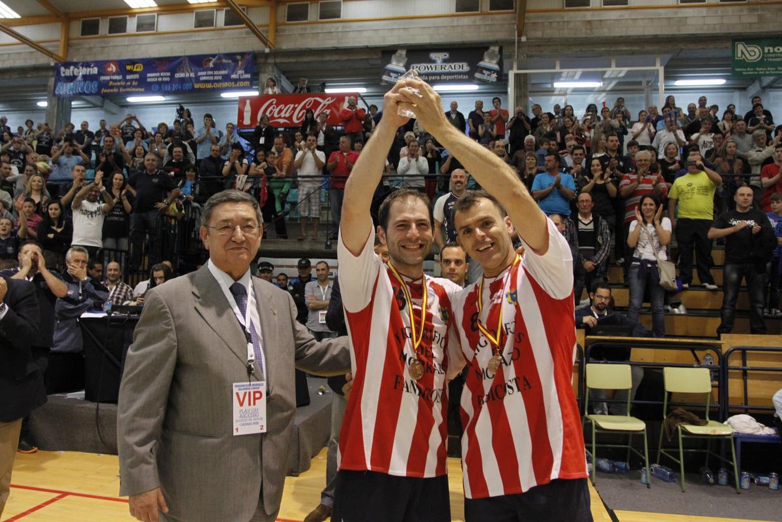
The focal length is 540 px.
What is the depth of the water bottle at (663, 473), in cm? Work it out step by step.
Edge pixels: (650, 468), (676, 478)
Real size ≈ 27.8 cm
Apparent size = √((676 − 650)² + (478 − 468)²) = 28 px
Depth = focal length × real size / apparent size = 540 × 27.8 / 28 = 536.1 cm
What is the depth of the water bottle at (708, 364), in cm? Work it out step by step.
Edge pixels: (709, 352), (712, 381)
Real size ≈ 31.5 cm
Apparent size = √((712 − 709)² + (381 − 352)²) = 29 px
Depth = focal length × real size / apparent size = 540 × 31.5 / 29 = 586.6 cm
